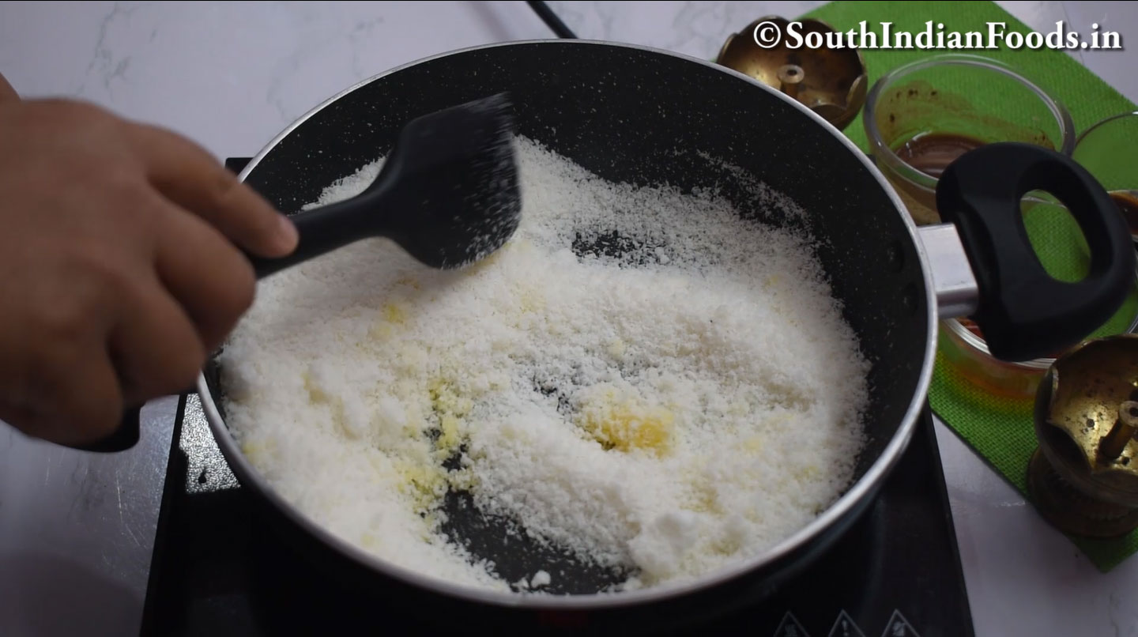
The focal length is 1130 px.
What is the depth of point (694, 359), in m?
0.46
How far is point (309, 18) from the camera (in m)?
0.63
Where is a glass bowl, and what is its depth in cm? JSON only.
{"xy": [954, 119], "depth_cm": 56.2}
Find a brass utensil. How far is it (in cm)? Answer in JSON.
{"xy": [802, 69], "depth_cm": 55.8}
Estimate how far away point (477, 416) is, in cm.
44.6
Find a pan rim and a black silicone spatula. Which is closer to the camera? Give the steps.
Pan rim: at (623, 596), depth ≈ 33.1 cm
Black silicone spatula: at (413, 204), depth ≈ 43.3 cm
Comparison: 33.1 < 43.3
Closer: pan rim
